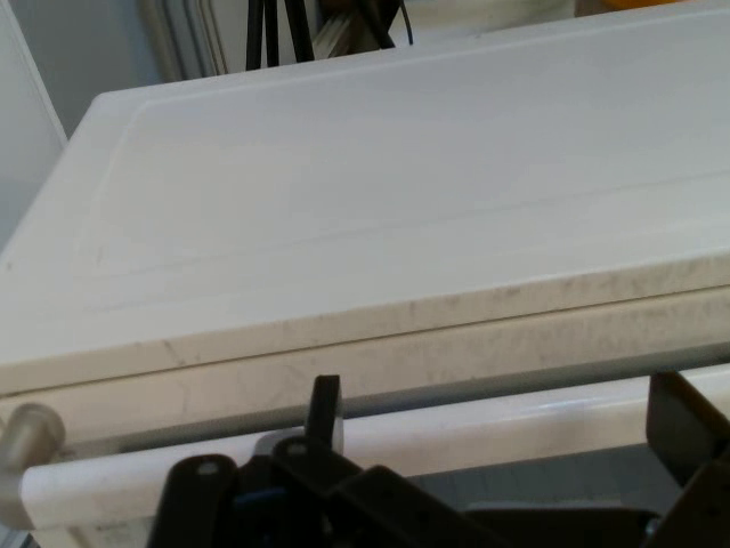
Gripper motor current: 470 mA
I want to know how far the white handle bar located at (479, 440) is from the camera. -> Depth: 241 millimeters.
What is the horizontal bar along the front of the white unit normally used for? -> Pulling or holding, as a handle.
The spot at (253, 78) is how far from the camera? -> Its depth is about 530 millimeters.
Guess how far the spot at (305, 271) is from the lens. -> Somewhere near 293 millimeters.
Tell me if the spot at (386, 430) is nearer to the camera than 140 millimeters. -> no
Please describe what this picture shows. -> The picture shows a large white appliance-like unit with a flat top and a bar along its front, with black gripper fingers in the foreground.
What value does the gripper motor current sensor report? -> The gripper motor current sensor reports 470 mA.
